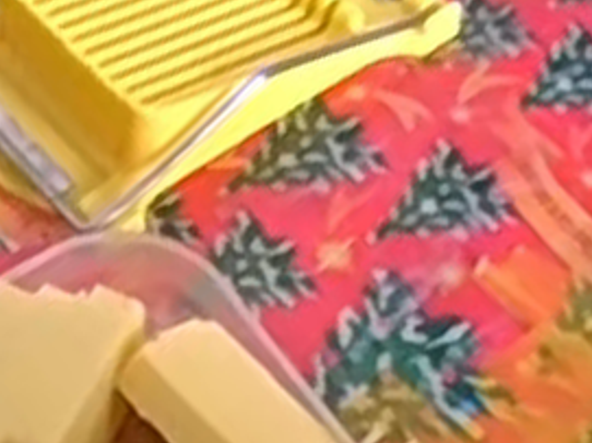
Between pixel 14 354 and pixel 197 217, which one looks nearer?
pixel 14 354

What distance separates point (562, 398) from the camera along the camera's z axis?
591mm

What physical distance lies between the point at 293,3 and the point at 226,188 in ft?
0.29

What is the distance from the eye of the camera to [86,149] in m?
0.64

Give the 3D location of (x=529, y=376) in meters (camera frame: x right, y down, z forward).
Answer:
(0.082, 0.055, 0.594)

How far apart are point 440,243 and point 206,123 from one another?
0.10 metres

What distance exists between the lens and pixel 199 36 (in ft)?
2.09

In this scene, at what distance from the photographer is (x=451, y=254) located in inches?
24.44

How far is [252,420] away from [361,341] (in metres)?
0.07

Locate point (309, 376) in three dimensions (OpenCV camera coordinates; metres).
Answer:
(0.005, 0.054, 0.583)

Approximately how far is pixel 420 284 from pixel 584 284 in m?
0.06

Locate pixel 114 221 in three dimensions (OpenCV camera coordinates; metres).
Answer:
(-0.067, 0.000, 0.609)

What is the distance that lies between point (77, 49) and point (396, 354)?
0.533 ft

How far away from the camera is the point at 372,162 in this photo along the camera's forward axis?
0.64m

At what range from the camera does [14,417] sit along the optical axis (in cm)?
51.6

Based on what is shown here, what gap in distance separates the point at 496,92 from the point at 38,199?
7.46 inches

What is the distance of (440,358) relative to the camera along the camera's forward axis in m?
0.59

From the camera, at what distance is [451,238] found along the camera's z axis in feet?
2.05

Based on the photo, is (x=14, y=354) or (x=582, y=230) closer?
(x=14, y=354)

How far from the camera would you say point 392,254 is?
619mm
